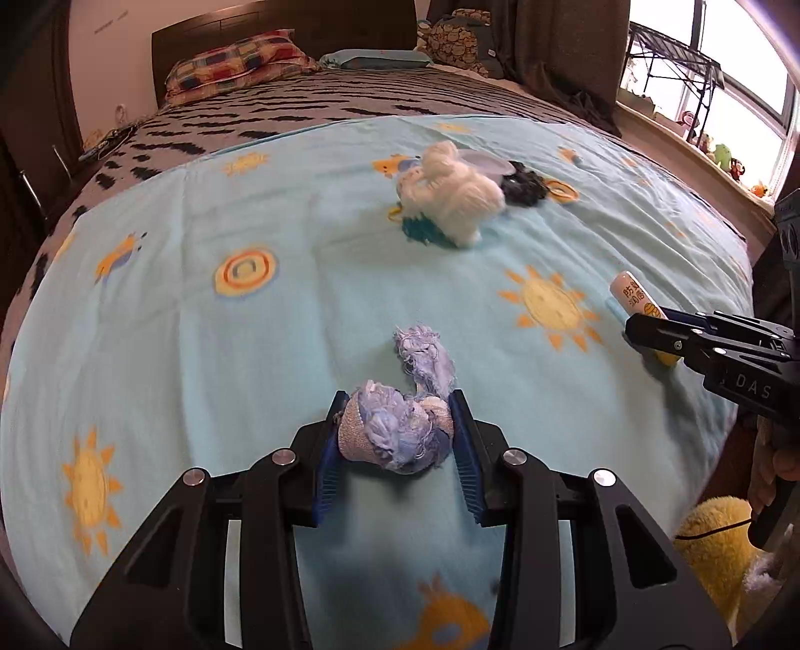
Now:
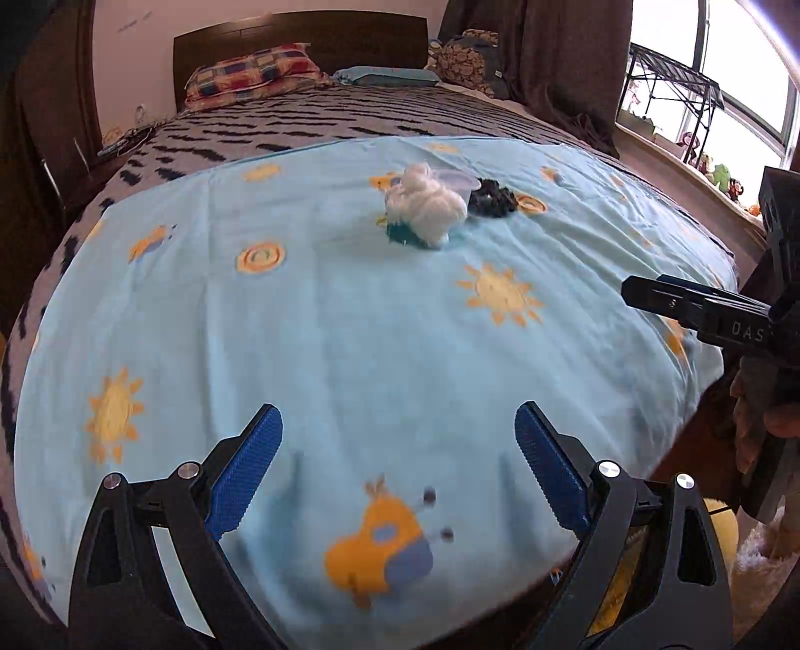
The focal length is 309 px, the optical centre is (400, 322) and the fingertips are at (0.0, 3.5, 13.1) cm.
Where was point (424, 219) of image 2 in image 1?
[453, 211]
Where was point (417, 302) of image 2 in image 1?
[456, 324]
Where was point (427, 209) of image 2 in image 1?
[457, 200]
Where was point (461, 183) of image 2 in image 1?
[490, 166]
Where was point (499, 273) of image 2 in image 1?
[546, 279]
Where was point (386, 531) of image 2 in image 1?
[449, 632]
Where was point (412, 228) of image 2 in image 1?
[438, 223]
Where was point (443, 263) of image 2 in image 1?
[479, 268]
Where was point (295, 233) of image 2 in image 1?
[288, 236]
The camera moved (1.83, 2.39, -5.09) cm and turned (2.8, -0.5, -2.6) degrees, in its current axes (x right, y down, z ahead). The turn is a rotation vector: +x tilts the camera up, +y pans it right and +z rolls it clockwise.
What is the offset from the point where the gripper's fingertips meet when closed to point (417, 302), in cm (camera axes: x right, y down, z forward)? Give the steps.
Match in image 1: (456, 324)
Lens distortion: small
Without the rotation = (456, 324) rotated by (-2.8, 0.5, 2.6) degrees = (458, 342)
Parallax in x = 458 − 417 = 41 px
Pixels from centre = 458 − 400 = 58 px
Depth = (focal length × move right − pixels from centre × move ahead) / parallax = (309 × 1.83 − 58 × (-5.09)) / 41 = (565.47 − (-295.22)) / 41 = 860.69 / 41 = 21.0 cm
Right of the camera = (x − centre x) × depth / focal length = (417 − 400) × 21.0 / 309 = 1.2 cm
Down from the camera = (y − centre y) × depth / focal length = (302 − 322) × 21.0 / 309 = -1.4 cm
Offset = (right, down, depth) − fingertips = (1.2, -1.4, 21.0) − (0.0, 3.5, 13.1) = (1.2, -4.9, 7.9) cm
Would the fingertips close on that exact spot? no
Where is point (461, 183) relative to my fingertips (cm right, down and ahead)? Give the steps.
Match in image 1: (490, 166)
Lens distortion: too large to triangulate
Depth ≈ 25.9 cm
Right of the camera ≈ 5.6 cm
Down from the camera ≈ -12.7 cm
Offset = (right, down, depth) − fingertips = (5.6, -12.7, 25.9) − (0.0, 3.5, 13.1) = (5.6, -16.2, 12.8) cm
Would the fingertips close on that exact spot? no
